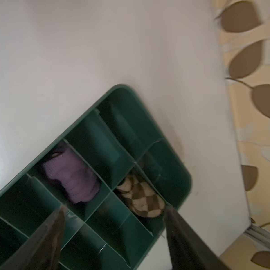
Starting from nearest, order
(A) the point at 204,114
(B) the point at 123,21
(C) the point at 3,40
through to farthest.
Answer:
(C) the point at 3,40 → (B) the point at 123,21 → (A) the point at 204,114

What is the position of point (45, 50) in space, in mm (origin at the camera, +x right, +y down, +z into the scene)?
(-156, -138, 240)

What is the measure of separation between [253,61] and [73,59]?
0.460 m

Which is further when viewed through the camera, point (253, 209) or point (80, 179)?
point (253, 209)

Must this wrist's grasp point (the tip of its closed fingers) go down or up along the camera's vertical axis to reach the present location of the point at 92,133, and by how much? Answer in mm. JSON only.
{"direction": "up", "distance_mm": 51}

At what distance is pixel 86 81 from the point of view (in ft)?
0.917

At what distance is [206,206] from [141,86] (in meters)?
0.373

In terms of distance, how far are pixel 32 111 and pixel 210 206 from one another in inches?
20.38

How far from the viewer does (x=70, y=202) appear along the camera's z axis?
0.766ft

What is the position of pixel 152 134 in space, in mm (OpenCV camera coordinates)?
(31, -1, 283)

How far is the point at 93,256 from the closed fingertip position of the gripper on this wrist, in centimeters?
29.4

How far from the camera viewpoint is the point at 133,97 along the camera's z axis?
240 mm

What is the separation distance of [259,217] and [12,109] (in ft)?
2.580

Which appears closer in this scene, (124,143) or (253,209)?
(124,143)

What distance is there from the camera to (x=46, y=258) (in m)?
0.056

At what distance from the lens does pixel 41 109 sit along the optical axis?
0.243m

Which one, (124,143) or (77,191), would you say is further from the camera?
(124,143)

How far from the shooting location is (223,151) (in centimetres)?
49.4

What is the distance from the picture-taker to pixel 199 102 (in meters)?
0.433

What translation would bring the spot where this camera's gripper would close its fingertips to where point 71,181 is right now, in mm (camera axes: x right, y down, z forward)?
(-83, 20, 129)

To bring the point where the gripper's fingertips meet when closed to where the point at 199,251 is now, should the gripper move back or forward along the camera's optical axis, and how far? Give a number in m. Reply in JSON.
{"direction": "back", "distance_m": 0.031}

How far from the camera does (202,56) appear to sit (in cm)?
42.8

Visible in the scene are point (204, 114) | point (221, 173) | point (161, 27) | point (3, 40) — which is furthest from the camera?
point (221, 173)

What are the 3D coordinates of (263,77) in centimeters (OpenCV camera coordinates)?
(32.7, -14.1, 43.8)

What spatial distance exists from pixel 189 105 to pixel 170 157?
0.173 metres

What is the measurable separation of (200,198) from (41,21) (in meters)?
0.535

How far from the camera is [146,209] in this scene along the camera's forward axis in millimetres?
284
